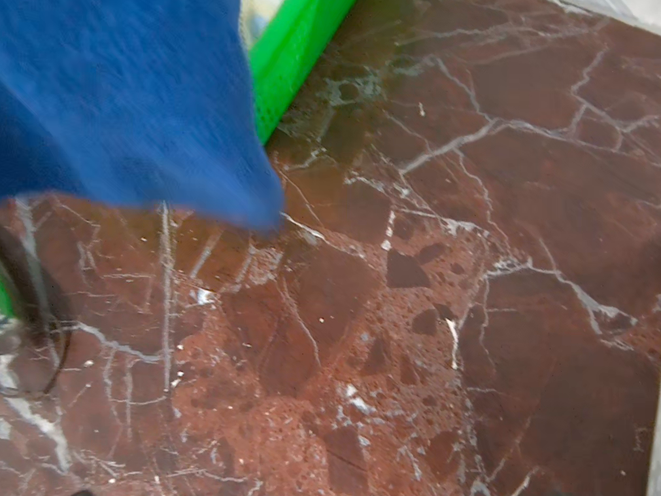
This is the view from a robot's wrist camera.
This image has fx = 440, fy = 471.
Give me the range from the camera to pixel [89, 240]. Depth: 31.0 centimeters.
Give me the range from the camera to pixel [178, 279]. Depth: 28.8 centimeters.
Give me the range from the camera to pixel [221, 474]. Depth: 23.1 centimeters.
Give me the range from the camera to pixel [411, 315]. Depth: 26.2 centimeters.
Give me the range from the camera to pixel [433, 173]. Depth: 30.9 centimeters.
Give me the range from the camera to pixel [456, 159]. Depth: 31.2 centimeters.
